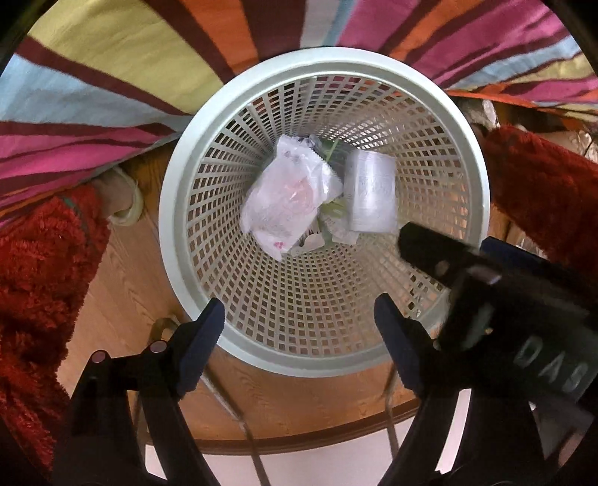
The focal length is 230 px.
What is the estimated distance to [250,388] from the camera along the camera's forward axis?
0.50m

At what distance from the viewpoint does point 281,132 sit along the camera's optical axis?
0.23 meters

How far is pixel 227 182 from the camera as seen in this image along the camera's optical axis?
193 mm

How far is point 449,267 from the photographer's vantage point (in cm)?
6.6

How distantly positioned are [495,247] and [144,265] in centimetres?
49.3

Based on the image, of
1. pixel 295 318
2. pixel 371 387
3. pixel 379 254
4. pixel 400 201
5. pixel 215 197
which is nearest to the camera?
pixel 215 197

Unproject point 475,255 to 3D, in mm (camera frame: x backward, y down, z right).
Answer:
(-61, 4, 60)

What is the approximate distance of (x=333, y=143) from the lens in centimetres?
27.1

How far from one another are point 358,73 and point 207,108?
90 mm

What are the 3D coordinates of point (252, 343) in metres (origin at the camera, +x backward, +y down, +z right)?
(-0.169, 0.081, -0.037)

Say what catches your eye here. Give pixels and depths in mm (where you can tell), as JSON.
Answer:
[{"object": "round wooden stool", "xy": [112, 284], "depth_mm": 365}, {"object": "wastebasket", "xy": [324, 67], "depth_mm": 101}, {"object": "crumpled plastic bag", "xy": [292, 194], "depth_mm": 230}, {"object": "red fluffy fabric", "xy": [41, 268]}, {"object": "clear plastic cup", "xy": [370, 190]}]

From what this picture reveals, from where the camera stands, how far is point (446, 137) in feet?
0.44

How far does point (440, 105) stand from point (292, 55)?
9.9cm

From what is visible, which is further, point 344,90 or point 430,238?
point 344,90

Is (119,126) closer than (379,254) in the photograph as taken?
Yes

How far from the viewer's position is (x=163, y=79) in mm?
69

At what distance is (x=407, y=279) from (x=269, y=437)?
83.1 cm

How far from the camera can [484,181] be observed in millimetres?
130
